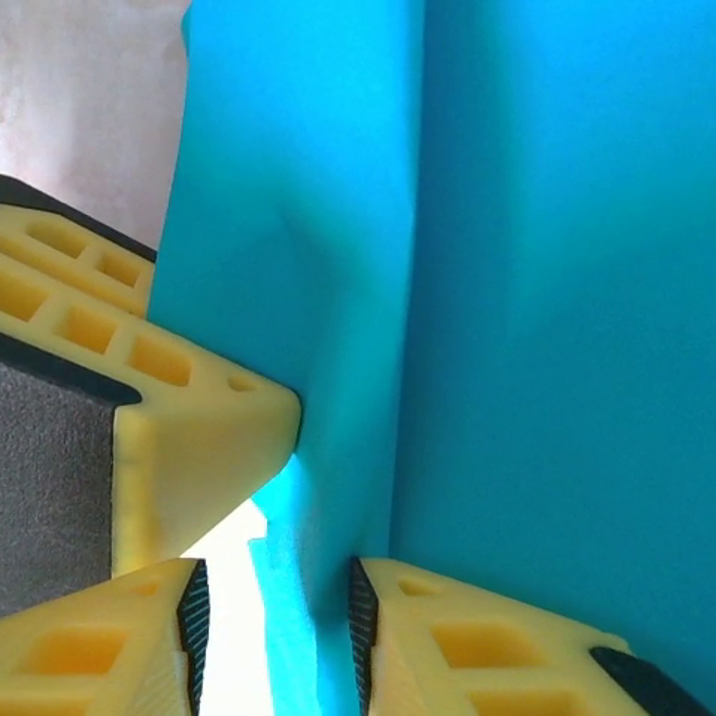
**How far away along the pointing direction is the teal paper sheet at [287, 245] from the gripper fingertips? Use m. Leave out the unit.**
0.026

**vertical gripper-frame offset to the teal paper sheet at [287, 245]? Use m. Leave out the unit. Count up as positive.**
+0.048

